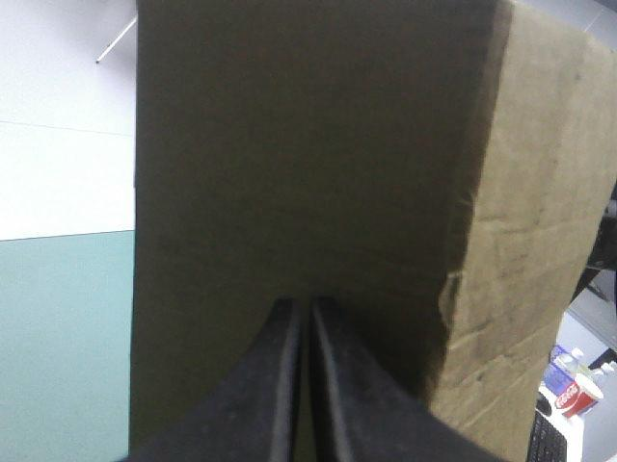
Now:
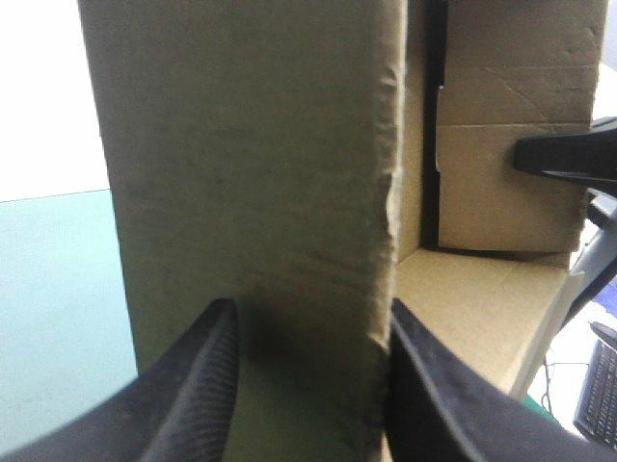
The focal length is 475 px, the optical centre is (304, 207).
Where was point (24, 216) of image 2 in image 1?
out of view
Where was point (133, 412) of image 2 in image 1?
on the gripper
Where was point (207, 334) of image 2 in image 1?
on the gripper
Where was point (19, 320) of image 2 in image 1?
out of view
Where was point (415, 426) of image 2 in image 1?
on the gripper
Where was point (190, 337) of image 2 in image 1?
on the gripper
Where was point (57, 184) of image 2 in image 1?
out of view
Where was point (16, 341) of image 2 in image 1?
out of view
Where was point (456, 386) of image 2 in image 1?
on the gripper
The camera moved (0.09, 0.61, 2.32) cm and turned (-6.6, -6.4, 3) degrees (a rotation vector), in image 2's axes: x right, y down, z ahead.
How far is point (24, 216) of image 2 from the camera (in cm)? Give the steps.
Same point in image 1: out of view, so can't triangulate
Estimated depth ≈ 63.2 cm
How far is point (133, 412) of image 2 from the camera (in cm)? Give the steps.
Same point in image 1: it moves with the camera, so can't triangulate
Estimated depth ≈ 7.0 cm
